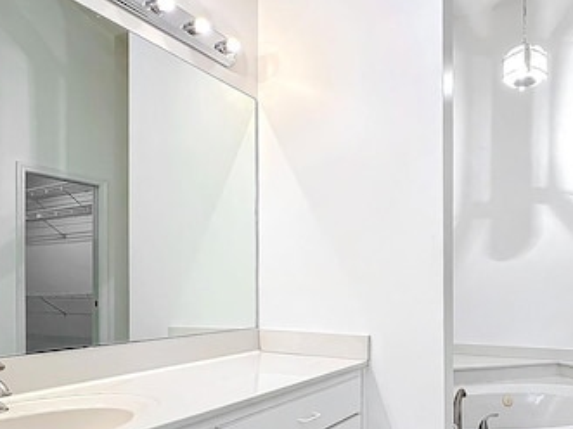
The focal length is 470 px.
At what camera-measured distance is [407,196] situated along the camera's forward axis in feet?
5.59

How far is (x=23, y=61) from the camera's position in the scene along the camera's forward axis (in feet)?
5.11

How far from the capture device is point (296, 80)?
6.88ft

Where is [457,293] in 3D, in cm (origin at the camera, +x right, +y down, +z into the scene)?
(135, 62, 345)

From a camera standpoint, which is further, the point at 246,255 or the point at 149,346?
the point at 246,255

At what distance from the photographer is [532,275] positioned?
3179mm

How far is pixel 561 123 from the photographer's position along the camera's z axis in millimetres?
3226

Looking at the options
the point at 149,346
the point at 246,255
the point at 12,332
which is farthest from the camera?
the point at 246,255

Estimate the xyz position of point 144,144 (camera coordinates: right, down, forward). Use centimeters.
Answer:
(-46, -22, 184)

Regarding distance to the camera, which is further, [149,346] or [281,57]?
[281,57]

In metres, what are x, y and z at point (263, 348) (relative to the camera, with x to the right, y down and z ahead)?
(-0.09, 0.58, 2.00)

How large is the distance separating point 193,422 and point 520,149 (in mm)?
3186

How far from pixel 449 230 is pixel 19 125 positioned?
1325 mm

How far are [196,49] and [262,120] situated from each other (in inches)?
14.1

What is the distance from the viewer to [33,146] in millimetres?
1535

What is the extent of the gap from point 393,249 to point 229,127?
2.86 feet

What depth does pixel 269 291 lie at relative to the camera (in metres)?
2.03

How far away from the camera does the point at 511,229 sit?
10.9 feet

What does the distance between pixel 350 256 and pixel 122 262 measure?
79cm

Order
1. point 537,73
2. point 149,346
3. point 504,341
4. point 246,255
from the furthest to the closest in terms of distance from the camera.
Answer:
point 504,341, point 537,73, point 246,255, point 149,346

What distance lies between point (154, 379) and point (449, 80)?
1459 mm

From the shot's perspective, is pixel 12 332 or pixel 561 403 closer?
pixel 12 332

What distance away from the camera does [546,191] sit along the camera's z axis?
10.5ft
